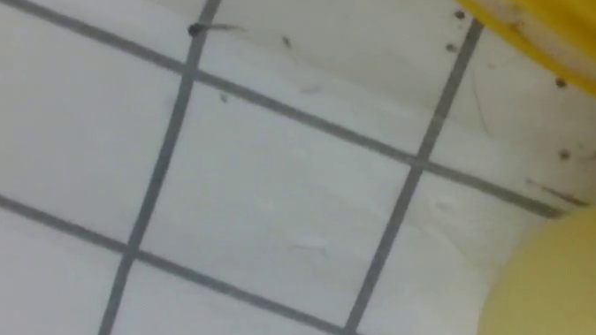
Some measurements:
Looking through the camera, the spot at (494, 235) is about 16 centimetres away.
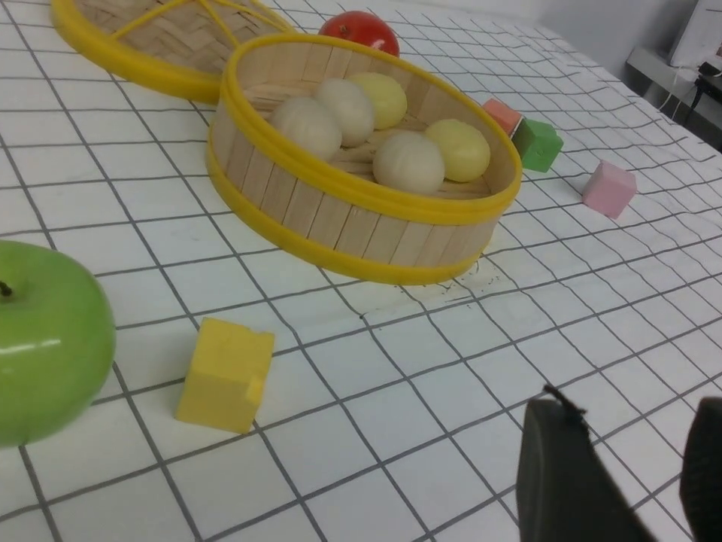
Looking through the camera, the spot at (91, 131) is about 45 centimetres away.
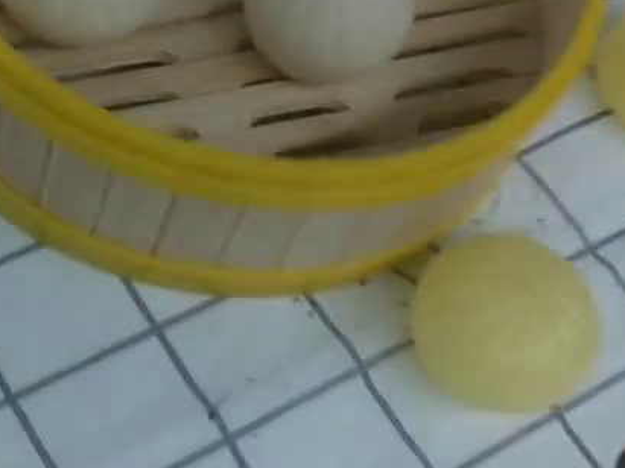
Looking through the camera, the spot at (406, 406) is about 40 centimetres away.
